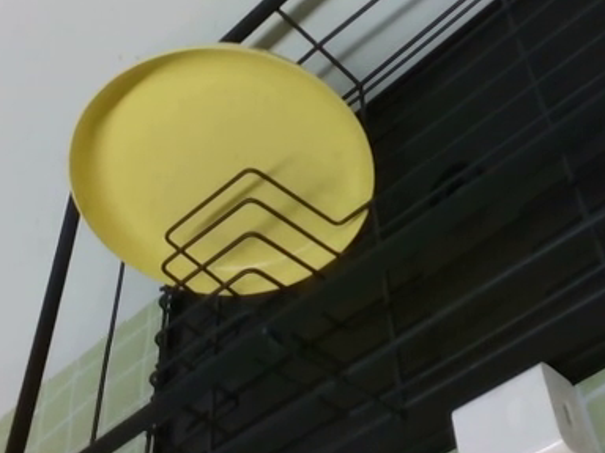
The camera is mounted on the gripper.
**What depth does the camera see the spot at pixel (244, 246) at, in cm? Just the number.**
63

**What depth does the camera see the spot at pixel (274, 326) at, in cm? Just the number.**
45

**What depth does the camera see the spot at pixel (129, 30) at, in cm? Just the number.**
68

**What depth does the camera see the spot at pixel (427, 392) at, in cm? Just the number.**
47

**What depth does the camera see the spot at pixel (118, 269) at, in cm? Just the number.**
84

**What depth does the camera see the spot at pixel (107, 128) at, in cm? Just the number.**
59

